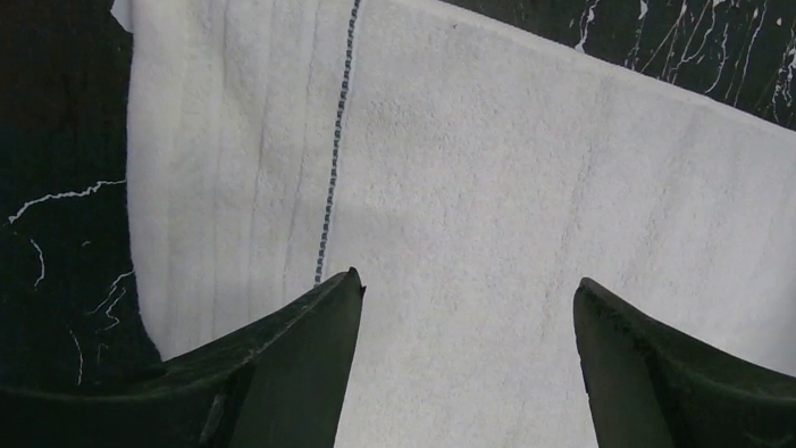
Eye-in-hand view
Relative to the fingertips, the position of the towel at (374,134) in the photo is higher.
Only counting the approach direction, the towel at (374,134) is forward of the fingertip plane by 71 mm.
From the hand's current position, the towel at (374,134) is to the left.
